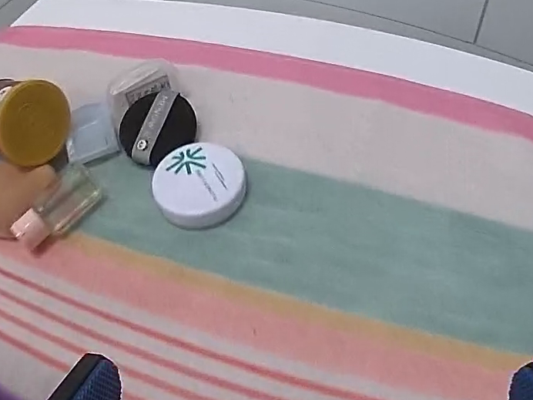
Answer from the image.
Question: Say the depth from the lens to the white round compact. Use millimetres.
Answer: about 269 mm

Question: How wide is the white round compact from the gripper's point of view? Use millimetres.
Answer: about 57 mm

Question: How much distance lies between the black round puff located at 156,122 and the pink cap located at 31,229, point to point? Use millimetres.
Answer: about 106 mm

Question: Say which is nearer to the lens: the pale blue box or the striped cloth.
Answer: the striped cloth

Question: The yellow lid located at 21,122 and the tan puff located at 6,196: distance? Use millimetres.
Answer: about 48 mm

